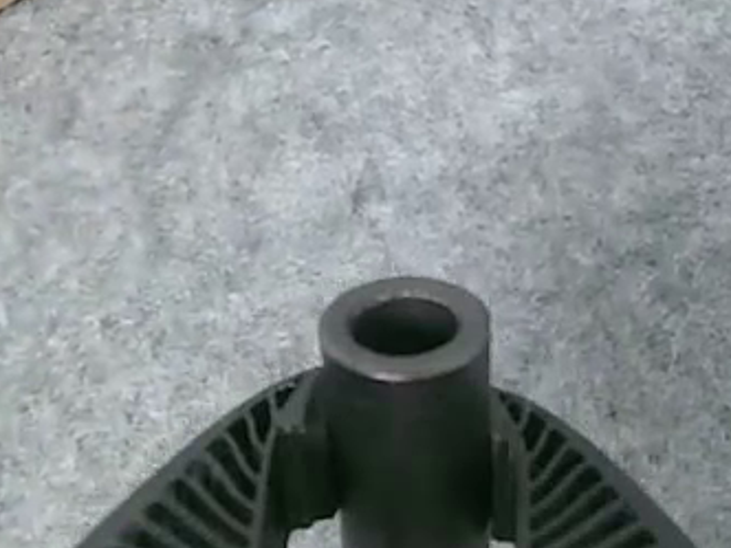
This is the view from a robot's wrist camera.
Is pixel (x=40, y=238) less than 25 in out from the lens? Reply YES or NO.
YES
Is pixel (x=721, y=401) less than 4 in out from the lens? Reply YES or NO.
NO
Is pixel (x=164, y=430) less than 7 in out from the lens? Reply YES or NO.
NO
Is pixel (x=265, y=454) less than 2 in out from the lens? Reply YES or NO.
NO
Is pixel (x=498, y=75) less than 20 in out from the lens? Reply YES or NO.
YES
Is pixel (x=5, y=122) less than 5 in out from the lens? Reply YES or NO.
NO
